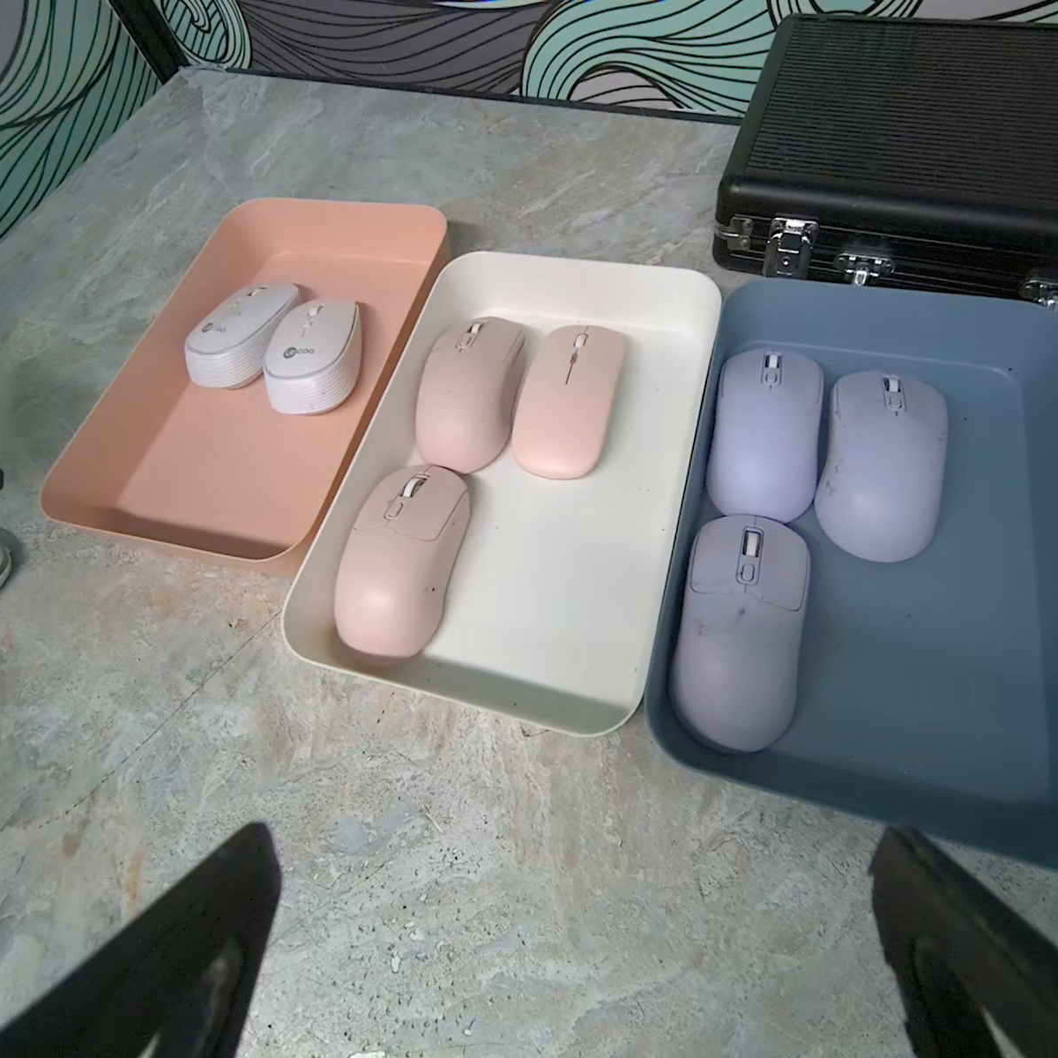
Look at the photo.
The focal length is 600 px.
If I flick the blue tray at pixel <941, 688> sideways toward whichever left-or-right border of the image is farthest, does it go left or right?
left
Would a small pan to the left move the black latched case at pixel <1005, 165> closer to the edge of the picture?
yes
Stitching this image onto the left end of a panorama, would the black latched case at pixel <1005, 165> sit nearer the stitch line than the far edge?
yes
